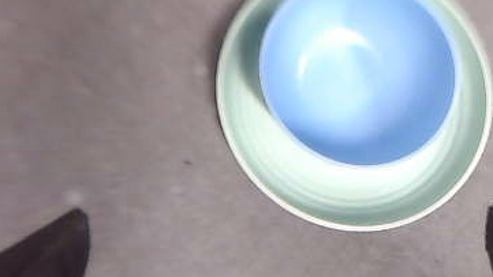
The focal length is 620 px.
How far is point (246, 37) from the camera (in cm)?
45.5
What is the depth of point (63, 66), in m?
0.452
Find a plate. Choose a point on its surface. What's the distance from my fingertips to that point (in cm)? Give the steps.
Where the fingertips would meet: pixel (295, 223), depth ≈ 12.3 cm
Plate: pixel (460, 156), depth ≈ 46.1 cm
Ahead = object depth - fingertip depth = 46.1 - 12.3 = 33.8 cm
Right of the fingertips ≈ 12.6 cm
Down from the fingertips ≈ 3.1 cm
Distance = √(ahead² + right² + down²) = √(33.8² + 12.6² + 3.1²) = 36.2 cm
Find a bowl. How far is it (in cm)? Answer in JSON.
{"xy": [357, 68], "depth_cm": 46.4}
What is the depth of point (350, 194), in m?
0.440
